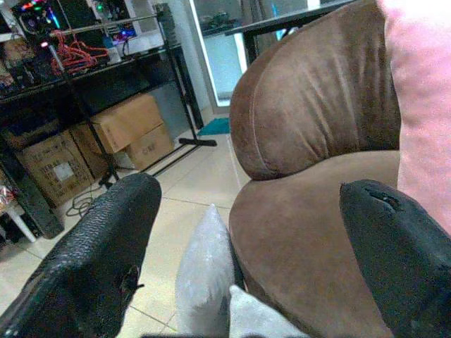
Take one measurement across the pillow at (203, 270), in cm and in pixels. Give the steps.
Physical span ≈ 12.8 cm
Opposite edges: (180, 264), (242, 282)
Span in the image = √((242 − 180)² + (282 − 264)²) = 65 px
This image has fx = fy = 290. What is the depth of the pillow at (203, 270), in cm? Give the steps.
Depth = focal length × physical span / span in the image = 290 × 12.8 / 65 = 57.1 cm
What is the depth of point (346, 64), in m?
0.683
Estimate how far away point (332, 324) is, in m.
0.382
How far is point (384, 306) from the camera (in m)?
0.079
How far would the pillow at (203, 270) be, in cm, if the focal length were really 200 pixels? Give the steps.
Depth = focal length × physical span / span in the image = 200 × 12.8 / 65 = 39.4 cm
